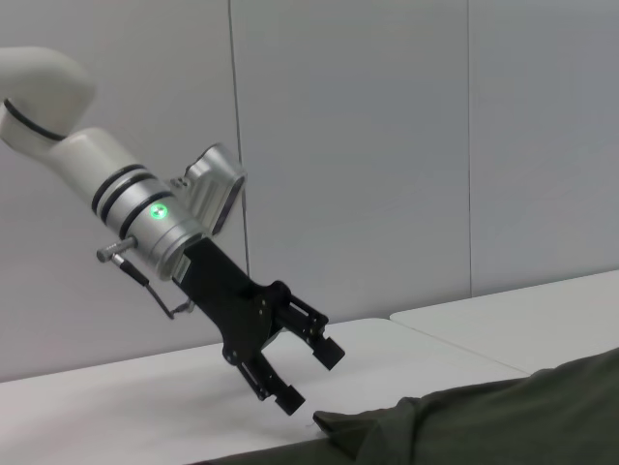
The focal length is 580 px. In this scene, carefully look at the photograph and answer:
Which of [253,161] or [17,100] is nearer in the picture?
[17,100]

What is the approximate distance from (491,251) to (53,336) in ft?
2.32

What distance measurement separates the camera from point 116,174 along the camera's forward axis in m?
0.50

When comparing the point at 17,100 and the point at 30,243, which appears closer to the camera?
the point at 17,100

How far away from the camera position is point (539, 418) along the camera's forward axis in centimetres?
51.4

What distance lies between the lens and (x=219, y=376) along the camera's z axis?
69.2cm

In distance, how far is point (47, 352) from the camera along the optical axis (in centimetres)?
74.3

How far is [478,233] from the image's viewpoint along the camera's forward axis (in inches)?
39.96

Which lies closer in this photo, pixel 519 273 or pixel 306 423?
pixel 306 423

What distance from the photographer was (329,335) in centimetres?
83.3

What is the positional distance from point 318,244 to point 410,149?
0.711ft

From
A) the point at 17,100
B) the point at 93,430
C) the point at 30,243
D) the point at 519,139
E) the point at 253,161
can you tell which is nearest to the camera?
the point at 17,100

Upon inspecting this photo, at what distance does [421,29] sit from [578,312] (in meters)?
0.49

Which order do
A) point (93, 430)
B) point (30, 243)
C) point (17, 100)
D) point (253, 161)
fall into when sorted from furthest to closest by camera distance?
point (253, 161) > point (30, 243) > point (93, 430) > point (17, 100)

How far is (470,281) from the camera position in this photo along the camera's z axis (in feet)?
3.35

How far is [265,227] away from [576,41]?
25.95 inches

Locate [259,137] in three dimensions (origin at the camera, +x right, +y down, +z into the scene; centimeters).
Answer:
(-7.8, -13.8, 82.9)

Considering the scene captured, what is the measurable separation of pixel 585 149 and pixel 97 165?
0.91 meters

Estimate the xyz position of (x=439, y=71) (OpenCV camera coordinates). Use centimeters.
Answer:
(19.9, -26.1, 94.1)

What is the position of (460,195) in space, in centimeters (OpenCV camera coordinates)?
(24.6, -6.6, 99.0)

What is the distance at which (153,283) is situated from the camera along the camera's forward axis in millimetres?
792

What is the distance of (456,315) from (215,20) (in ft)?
1.79

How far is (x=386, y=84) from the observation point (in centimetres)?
90.4
